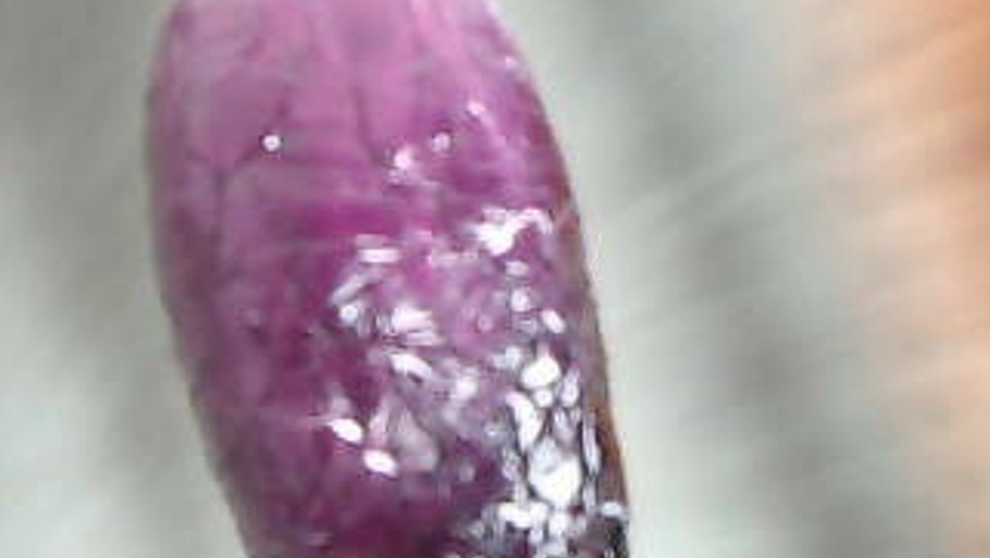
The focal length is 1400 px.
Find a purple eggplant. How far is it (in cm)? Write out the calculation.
Position in the image: (374, 279)
Endpoints: (250, 557), (620, 487)
Apparent size = √((620 - 250)² + (557 - 487)²) = 377 px
Real size ≈ 2.9 cm
Depth = focal length × real size / apparent size = 1400 × 2.9 / 377 = 10.8 cm
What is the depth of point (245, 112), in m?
0.103
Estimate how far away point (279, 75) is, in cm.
10.3
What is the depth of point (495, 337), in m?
0.103
